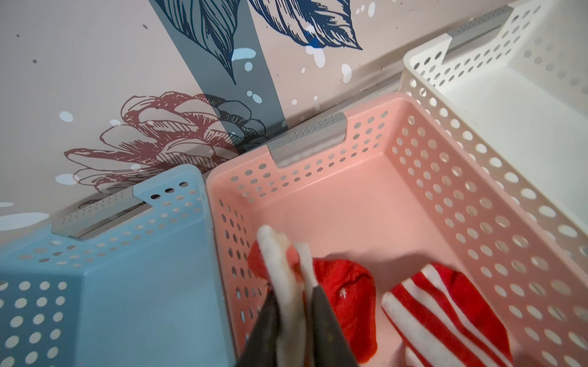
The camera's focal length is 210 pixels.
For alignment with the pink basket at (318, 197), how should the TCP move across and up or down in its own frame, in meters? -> 0.032 meters to the right, 0.044 meters down
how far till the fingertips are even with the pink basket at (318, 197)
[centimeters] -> 15.2 centimeters
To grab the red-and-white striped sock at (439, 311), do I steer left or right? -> Right
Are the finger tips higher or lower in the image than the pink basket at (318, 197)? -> Lower
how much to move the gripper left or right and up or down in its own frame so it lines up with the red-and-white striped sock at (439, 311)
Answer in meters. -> 0.112 meters to the right, 0.068 meters down
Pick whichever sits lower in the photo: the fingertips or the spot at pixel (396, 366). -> The spot at pixel (396, 366)
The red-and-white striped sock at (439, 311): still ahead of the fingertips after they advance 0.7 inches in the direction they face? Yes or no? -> Yes
